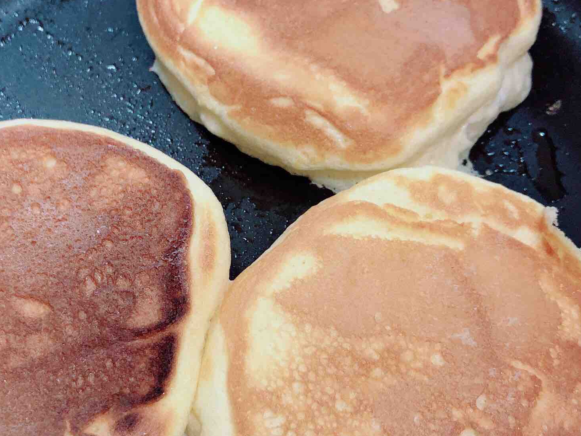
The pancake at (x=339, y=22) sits 11.5 inches from the camera.
